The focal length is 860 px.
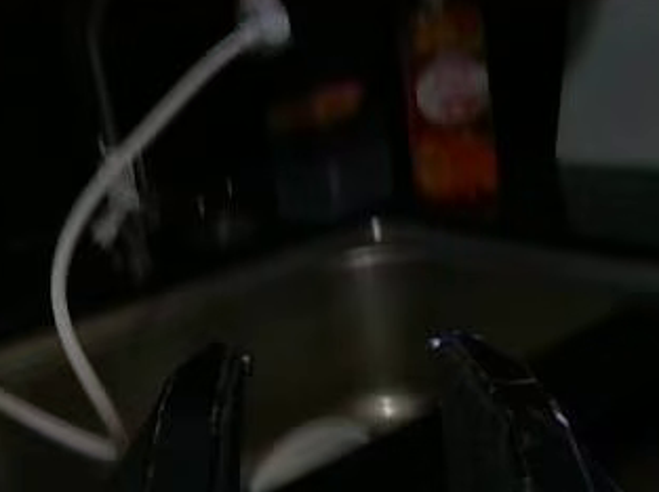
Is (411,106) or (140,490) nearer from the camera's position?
(140,490)

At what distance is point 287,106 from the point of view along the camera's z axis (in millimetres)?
897

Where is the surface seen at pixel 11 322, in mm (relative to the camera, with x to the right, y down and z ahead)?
(-283, 68, 737)

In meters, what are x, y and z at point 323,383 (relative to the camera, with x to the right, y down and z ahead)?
(-0.008, 0.142, 0.880)

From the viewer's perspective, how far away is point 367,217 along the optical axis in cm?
93.1

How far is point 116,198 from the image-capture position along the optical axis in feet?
2.561

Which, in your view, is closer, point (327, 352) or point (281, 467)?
point (281, 467)

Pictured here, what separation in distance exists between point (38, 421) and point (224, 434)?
2.077ft

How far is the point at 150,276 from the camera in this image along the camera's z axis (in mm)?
818

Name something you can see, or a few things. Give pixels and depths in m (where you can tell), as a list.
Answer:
- white hose [87,209]: 0.646 m
- orange bottle [451,89]: 0.882 m
- sink [443,320]

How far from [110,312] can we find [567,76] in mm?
583

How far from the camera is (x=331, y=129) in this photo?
35.38 inches

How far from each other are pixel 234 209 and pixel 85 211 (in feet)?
0.965

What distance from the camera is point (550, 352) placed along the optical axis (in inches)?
20.45

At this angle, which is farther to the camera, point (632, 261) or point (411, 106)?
point (411, 106)

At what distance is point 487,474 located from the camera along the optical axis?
89 millimetres

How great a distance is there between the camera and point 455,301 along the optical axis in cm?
82.1

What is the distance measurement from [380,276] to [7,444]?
0.395 m
